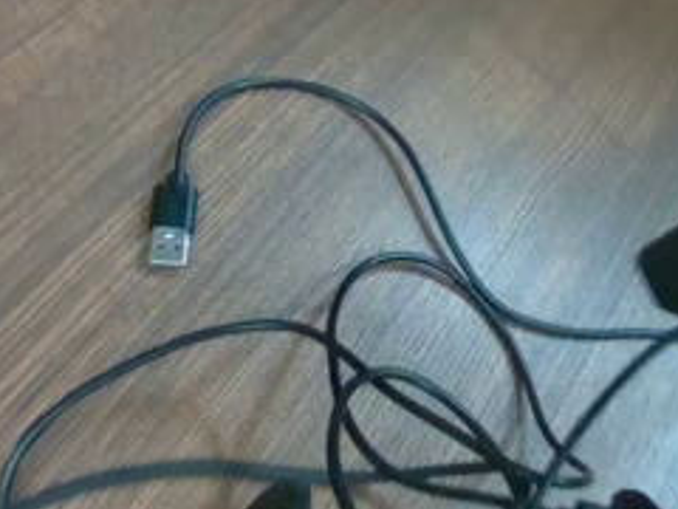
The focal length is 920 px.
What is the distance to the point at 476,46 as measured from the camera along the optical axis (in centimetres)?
41.1

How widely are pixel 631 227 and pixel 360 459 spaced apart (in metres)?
0.168

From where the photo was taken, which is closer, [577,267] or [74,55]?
[74,55]

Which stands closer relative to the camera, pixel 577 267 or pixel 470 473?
pixel 470 473

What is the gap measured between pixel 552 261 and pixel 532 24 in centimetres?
12.5

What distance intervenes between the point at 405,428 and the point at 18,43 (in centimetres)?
19.4

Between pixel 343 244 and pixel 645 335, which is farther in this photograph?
pixel 645 335

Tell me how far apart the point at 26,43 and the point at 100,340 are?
0.114 meters

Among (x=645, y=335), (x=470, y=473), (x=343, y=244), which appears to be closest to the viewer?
(x=470, y=473)

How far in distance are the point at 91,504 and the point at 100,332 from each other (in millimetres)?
54

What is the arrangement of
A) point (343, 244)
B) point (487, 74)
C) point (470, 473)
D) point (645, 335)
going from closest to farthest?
point (470, 473)
point (343, 244)
point (645, 335)
point (487, 74)

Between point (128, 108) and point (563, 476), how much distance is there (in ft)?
0.688

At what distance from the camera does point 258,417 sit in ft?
1.030

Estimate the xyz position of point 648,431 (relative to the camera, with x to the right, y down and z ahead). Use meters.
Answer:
(0.125, 0.071, 0.358)

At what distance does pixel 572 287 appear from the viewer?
37.5cm

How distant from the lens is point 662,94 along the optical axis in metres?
0.440

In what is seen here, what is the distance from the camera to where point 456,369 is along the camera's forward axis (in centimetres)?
34.3

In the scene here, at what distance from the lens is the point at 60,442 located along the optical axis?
293 millimetres

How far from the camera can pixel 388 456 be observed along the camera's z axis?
0.322m

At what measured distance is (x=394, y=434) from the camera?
0.326 meters

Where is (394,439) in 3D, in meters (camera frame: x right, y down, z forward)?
(0.020, 0.064, 0.325)

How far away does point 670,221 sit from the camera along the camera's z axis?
408 mm

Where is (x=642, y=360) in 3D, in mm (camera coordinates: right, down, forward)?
(127, 44, 371)
